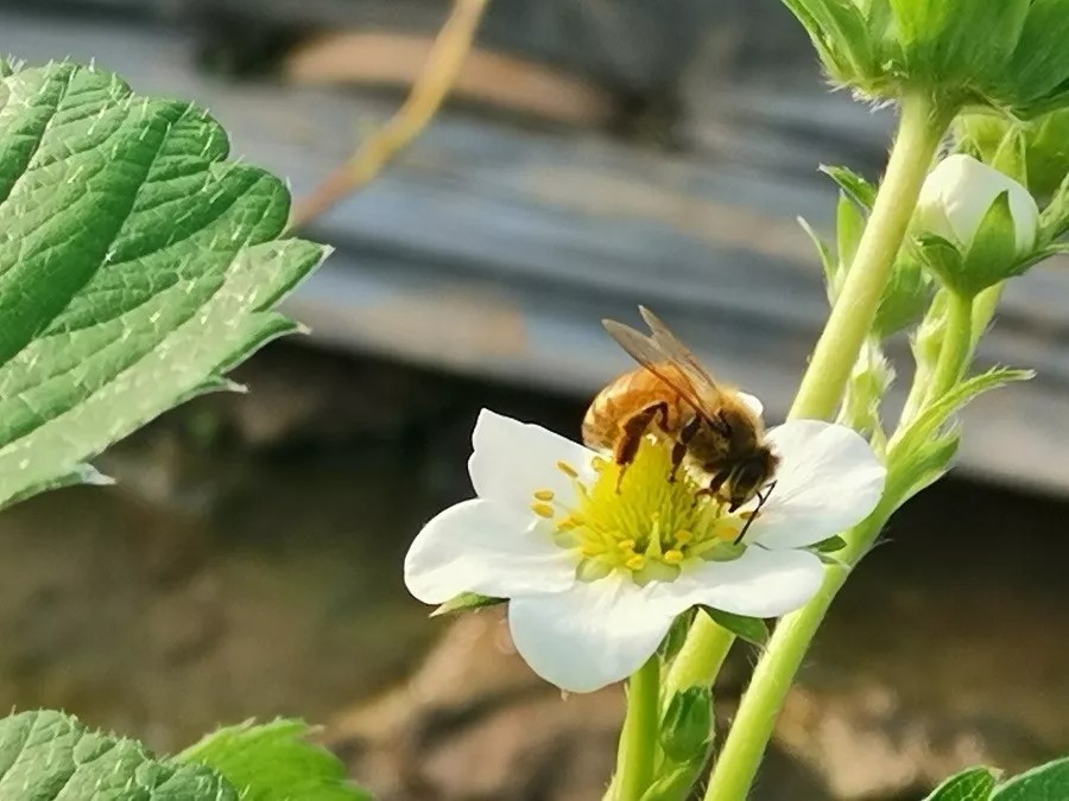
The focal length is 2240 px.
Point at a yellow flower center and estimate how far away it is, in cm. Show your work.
Pixel: (640, 520)
Edge pixels: (531, 508), (742, 527)
Size in pixels = √((742 − 531)² + (527 − 508)²) = 212 px
Actual size ≈ 1.3 cm
Distance = focal length × actual size / size in pixels = 2240 × 1.3 / 212 = 13.7 cm
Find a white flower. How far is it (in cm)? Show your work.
Pixel: (630, 541)
Edge pixels: (405, 570), (875, 502)
Size in pixels = √((875 − 405)² + (570 − 502)²) = 475 px
Actual size ≈ 2.8 cm
Distance = focal length × actual size / size in pixels = 2240 × 2.8 / 475 = 13.2 cm
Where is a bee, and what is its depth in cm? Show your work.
Pixel: (680, 415)
Edge pixels: (603, 323), (767, 484)
Size in pixels = √((767 − 603)² + (484 − 323)²) = 230 px
Actual size ≈ 1.5 cm
Distance = focal length × actual size / size in pixels = 2240 × 1.5 / 230 = 14.6 cm
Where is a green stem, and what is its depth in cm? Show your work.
Pixel: (873, 259)
Edge pixels: (811, 415), (930, 97)
Size in pixels = √((930 − 811)² + (415 − 97)²) = 340 px
Actual size ≈ 2.0 cm
Distance = focal length × actual size / size in pixels = 2240 × 2.0 / 340 = 13.2 cm
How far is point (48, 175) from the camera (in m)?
0.14
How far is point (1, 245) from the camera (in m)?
0.13
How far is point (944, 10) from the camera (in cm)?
12.4
